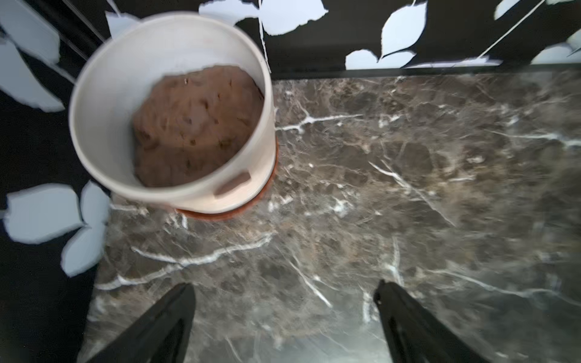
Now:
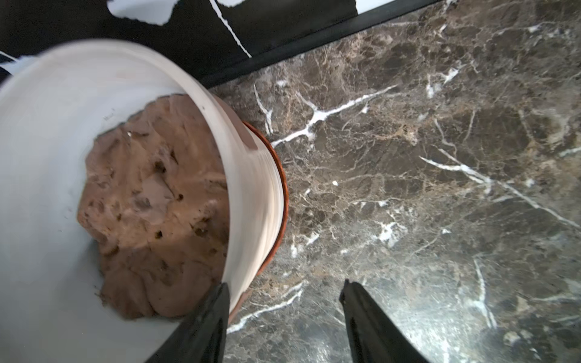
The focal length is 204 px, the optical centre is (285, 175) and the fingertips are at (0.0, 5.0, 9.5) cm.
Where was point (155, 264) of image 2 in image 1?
[182, 161]
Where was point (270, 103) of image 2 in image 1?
[278, 103]
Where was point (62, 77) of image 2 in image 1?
[176, 29]
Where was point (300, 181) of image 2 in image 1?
[287, 159]
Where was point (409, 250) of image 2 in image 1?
[353, 222]
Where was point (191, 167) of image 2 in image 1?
[228, 107]
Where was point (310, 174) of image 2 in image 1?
[295, 156]
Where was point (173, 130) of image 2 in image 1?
[222, 84]
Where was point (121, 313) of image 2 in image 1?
[146, 184]
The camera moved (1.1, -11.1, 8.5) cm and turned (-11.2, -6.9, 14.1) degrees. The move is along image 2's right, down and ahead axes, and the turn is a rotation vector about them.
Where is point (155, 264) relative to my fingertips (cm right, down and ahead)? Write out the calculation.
In image 1: (182, 161)
Lens distortion: small
Corrected for the turn = (182, 161) rotated by (11.2, 6.9, -14.1) degrees = (204, 144)
Shift in y = 144 - 264 = -120 px
Pixels from centre = 144 - 175 = -31 px
Depth = (focal length * move down - pixels from centre * move ahead) / shift = (204 * (-11.1) - (-31) * 8.5) / (-120) = (-2264.4 - (-263.5)) / (-120) = -2000.9 / (-120) = 16.7 cm
Right of the camera ≈ -10.7 cm
Down from the camera ≈ 6.8 cm
Offset = (right, down, depth) - fingertips = (-10.7, 6.8, 16.7) - (0.0, 5.0, 9.5) = (-10.7, 1.8, 7.2) cm
Would the fingertips close on that exact spot? no
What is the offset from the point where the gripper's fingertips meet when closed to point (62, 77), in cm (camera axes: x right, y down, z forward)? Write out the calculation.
In image 1: (176, 29)
Lens distortion: small, but non-square pixels can throw off triangulation
Estimated depth ≈ 14.2 cm
Right of the camera ≈ -15.6 cm
Down from the camera ≈ -6.4 cm
Offset = (right, down, depth) - fingertips = (-15.6, -6.4, 14.2) - (0.0, 5.0, 9.5) = (-15.6, -11.4, 4.7) cm
Would the fingertips close on that exact spot? no
